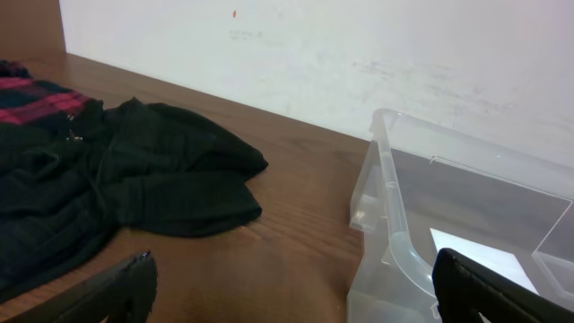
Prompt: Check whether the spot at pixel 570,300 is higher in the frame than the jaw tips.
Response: No.

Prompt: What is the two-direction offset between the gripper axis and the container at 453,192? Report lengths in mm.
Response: Right by 225 millimeters, then down by 139 millimeters.

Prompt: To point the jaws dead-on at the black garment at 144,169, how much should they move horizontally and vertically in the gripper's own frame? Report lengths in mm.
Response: Left by 140 millimeters, then down by 58 millimeters.

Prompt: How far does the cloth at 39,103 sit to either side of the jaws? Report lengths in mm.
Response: Left by 312 millimeters.

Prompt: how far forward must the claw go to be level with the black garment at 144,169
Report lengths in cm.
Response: 17.9 centimeters.

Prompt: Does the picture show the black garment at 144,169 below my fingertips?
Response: No.

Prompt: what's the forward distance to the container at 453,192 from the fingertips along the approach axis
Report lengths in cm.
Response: 26.8 centimeters.

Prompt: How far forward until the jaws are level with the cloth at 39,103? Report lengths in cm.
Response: 28.3 centimeters.

